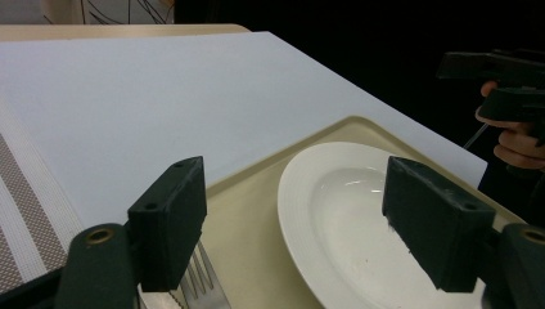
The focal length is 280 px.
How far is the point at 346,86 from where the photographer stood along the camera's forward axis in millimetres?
532

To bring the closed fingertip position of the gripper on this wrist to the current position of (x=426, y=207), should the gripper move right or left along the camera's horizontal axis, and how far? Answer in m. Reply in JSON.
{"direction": "right", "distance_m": 0.034}

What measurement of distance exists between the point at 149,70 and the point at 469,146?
1.010 m

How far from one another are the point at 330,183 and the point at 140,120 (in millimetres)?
208

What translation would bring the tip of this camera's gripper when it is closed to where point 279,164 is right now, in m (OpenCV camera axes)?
(-0.002, 0.003, 0.188)

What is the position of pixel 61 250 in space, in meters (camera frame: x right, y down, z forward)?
(-0.138, 0.062, 0.180)

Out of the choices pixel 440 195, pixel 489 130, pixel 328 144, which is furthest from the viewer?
pixel 489 130

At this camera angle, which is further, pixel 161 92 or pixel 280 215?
pixel 161 92

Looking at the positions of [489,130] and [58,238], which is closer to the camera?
[58,238]

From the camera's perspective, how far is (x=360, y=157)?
296mm

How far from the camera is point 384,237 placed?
256 mm

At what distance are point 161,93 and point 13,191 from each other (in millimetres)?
181

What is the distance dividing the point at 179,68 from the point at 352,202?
29.8 cm

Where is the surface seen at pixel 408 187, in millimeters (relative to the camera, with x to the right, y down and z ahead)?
(43, 10, 88)

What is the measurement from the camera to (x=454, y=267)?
69 mm

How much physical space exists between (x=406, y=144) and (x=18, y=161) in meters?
0.427

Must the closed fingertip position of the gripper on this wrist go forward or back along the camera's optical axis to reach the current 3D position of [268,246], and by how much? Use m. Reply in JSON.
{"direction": "forward", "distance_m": 0.111}

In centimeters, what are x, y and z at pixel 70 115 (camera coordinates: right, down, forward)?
(-19.8, -3.9, 27.0)

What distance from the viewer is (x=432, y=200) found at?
7.6 cm

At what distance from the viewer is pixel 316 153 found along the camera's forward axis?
0.276 m

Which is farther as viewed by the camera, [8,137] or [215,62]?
[215,62]

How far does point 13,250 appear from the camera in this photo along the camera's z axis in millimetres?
172

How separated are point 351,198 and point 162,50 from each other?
0.351m

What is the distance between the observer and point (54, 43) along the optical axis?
35.3cm

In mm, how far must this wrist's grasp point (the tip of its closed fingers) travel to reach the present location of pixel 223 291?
120

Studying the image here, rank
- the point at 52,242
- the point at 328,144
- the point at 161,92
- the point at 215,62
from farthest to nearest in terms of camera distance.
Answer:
1. the point at 215,62
2. the point at 161,92
3. the point at 328,144
4. the point at 52,242

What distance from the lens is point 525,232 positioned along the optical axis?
60mm
